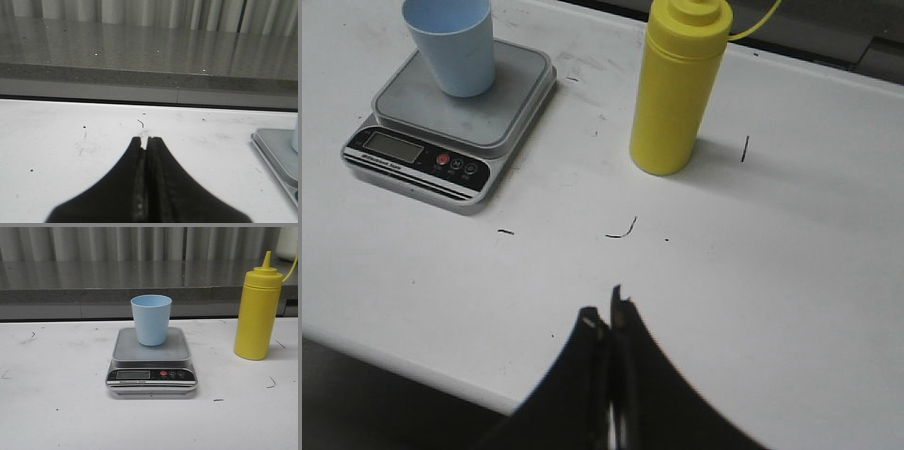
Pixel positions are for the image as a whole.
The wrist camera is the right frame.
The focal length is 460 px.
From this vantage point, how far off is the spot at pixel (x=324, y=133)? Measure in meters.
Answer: It's roughly 0.475m from the lens.
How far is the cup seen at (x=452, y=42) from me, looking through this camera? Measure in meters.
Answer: Roughly 0.389m.
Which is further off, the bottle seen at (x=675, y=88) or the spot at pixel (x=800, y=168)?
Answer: That would be the spot at pixel (x=800, y=168).
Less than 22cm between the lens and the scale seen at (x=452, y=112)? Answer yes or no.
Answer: no
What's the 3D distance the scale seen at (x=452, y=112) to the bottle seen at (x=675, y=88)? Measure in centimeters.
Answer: Best guess: 21.8cm.
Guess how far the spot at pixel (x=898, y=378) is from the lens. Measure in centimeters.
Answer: Maybe 36.8cm.
